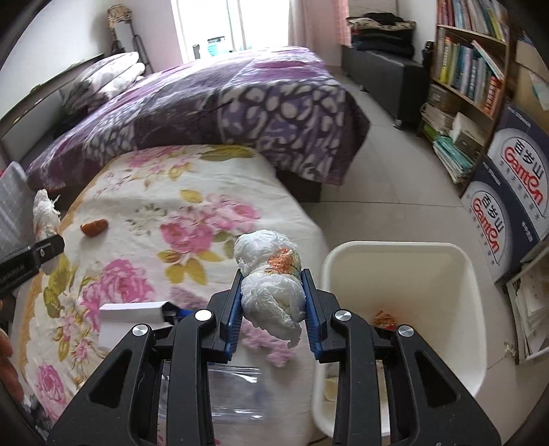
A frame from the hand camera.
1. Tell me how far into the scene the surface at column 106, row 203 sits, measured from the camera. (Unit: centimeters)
32.4
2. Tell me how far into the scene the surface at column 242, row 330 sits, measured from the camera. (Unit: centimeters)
18.2
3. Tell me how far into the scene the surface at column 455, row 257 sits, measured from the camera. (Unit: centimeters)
21.3
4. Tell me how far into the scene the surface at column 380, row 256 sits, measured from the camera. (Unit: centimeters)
23.6
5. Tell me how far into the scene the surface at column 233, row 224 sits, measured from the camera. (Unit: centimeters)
27.2
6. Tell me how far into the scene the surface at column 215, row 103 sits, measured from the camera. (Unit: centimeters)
40.6
